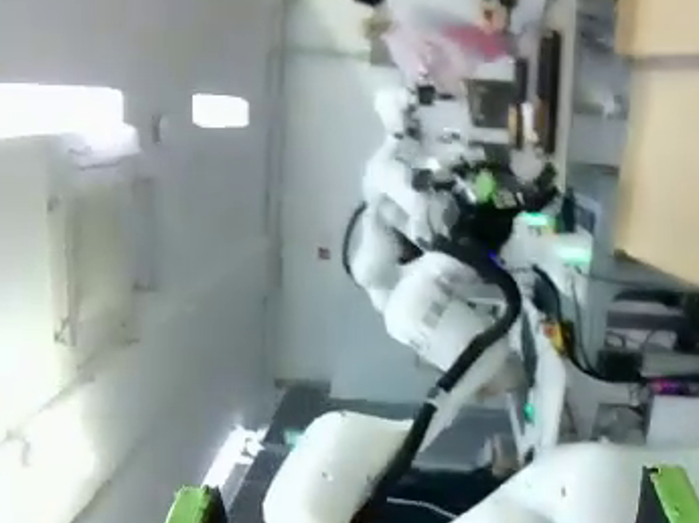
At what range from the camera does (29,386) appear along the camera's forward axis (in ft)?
7.911

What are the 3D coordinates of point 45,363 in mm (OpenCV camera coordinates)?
(-1118, 361, 2532)

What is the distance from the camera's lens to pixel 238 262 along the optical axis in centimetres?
505.9

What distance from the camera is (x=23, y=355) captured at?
2380mm

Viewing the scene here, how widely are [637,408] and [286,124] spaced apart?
4059 mm

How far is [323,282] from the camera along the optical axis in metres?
5.968

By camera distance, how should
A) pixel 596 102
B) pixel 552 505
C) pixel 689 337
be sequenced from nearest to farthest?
pixel 552 505
pixel 596 102
pixel 689 337

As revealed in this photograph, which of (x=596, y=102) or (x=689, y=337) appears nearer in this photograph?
(x=596, y=102)

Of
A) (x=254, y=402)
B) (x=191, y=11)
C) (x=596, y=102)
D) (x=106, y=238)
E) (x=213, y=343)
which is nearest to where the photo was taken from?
(x=596, y=102)

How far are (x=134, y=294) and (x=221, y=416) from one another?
1735 millimetres

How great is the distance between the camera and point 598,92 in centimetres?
217.2

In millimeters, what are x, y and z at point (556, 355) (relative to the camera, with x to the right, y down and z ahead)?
(717, 324, 2477)

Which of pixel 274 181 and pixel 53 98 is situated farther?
pixel 274 181

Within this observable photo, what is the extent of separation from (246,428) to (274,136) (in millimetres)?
2291

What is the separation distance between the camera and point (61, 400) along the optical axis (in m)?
2.626

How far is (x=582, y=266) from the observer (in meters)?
2.273

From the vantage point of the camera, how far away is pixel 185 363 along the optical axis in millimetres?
4075

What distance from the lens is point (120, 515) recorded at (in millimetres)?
3199

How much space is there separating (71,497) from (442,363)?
2205mm

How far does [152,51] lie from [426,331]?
2.866 metres

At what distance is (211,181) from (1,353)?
7.682 feet

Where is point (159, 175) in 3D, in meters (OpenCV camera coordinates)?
(-0.958, -0.438, 3.617)

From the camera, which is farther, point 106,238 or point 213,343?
point 213,343
